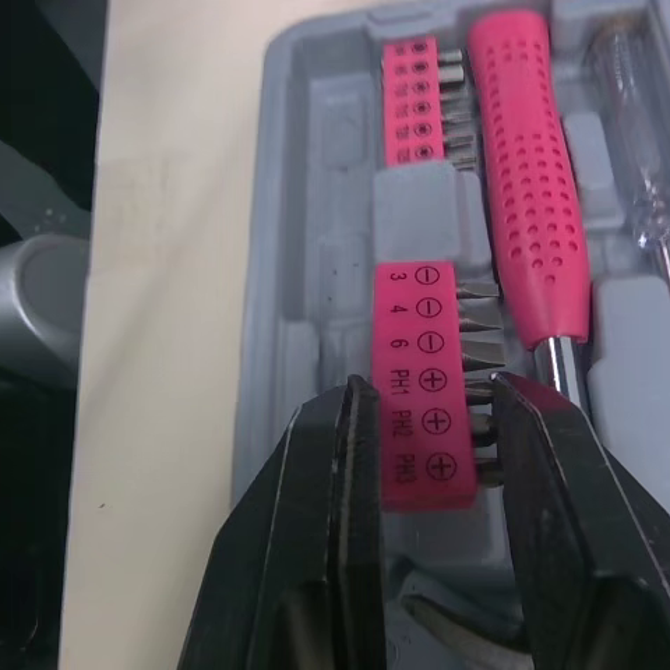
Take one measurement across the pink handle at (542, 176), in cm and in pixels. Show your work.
Actual size ≈ 2.2 cm
Endpoints: (486, 185), (573, 172)
Apparent size = √((573 − 486)² + (185 − 172)²) = 88 px
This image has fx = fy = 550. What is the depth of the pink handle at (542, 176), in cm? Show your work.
Depth = focal length × actual size / apparent size = 550 × 2.2 / 88 = 13.8 cm
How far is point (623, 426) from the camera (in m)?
0.114
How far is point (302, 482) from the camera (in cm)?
6.6
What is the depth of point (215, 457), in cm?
14.2
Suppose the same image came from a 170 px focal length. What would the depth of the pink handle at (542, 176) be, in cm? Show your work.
Depth = focal length × actual size / apparent size = 170 × 2.2 / 88 = 4.3 cm
